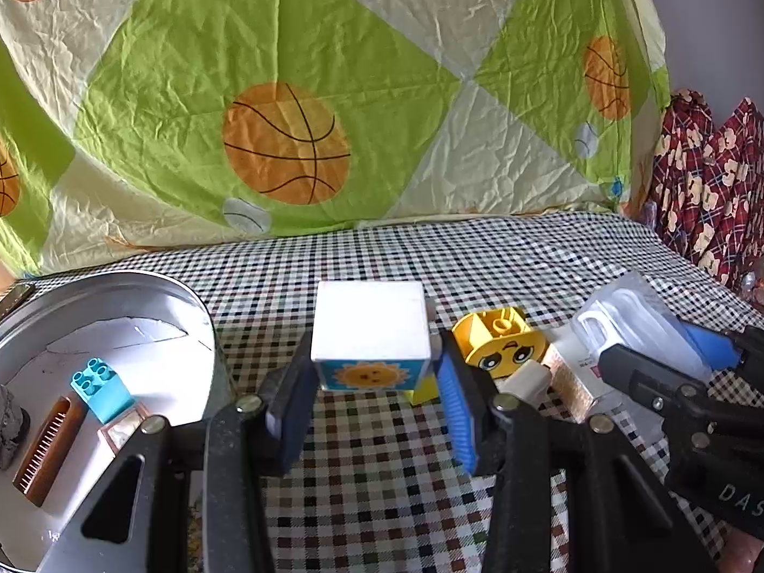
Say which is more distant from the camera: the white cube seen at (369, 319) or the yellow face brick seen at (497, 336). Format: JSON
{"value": "yellow face brick"}

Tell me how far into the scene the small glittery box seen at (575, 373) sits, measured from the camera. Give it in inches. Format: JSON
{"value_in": 7.0}

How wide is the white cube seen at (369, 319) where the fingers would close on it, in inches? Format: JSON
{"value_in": 1.5}

